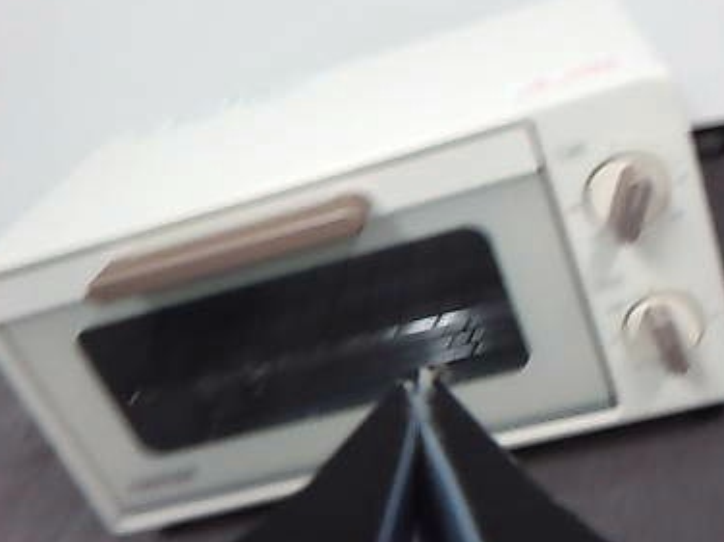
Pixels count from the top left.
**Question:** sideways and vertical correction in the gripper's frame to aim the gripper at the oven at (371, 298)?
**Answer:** Move the gripper 0.025 metres left and 0.112 metres down.

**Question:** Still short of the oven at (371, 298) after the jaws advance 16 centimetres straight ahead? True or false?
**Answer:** true

